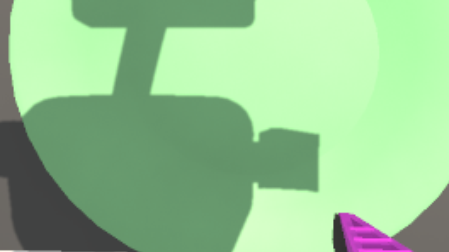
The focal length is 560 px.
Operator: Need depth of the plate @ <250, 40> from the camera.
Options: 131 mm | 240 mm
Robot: 240 mm
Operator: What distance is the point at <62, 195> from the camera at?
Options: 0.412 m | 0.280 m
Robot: 0.280 m
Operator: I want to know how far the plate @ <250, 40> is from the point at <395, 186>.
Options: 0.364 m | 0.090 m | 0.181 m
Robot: 0.090 m
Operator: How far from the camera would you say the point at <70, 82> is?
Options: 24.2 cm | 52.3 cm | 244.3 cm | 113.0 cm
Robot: 24.2 cm
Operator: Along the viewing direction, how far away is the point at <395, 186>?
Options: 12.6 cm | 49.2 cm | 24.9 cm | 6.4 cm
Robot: 24.9 cm
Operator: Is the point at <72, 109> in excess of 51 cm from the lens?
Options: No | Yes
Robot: No
